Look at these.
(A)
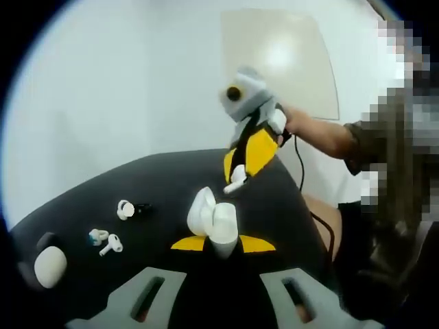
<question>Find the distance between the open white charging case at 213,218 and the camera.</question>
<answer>0.109 m</answer>
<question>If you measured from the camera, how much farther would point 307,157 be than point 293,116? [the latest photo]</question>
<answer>0.412 m</answer>
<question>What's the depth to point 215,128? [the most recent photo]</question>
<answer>0.699 m</answer>
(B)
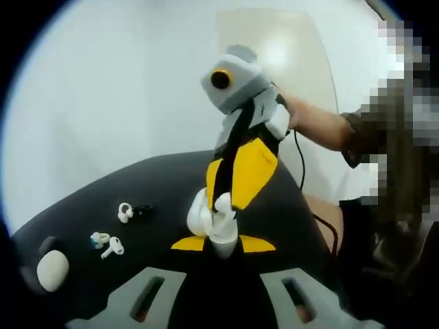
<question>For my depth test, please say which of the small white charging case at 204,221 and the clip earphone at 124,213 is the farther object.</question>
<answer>The clip earphone</answer>
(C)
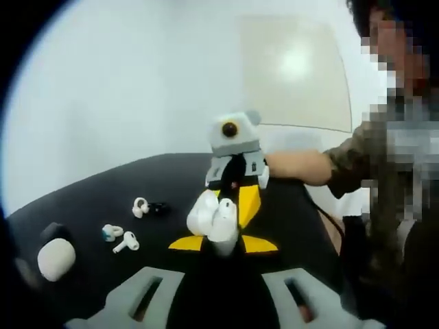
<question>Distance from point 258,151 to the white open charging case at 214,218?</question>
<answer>0.142 m</answer>
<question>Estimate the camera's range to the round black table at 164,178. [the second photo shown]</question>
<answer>0.348 m</answer>
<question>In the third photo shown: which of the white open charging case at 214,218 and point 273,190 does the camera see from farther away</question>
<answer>Point 273,190</answer>
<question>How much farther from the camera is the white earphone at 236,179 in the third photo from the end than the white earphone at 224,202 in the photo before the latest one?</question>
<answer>0.031 m</answer>
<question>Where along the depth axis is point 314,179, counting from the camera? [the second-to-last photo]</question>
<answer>0.669 m</answer>
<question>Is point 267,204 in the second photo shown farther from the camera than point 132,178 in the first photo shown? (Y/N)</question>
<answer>N</answer>
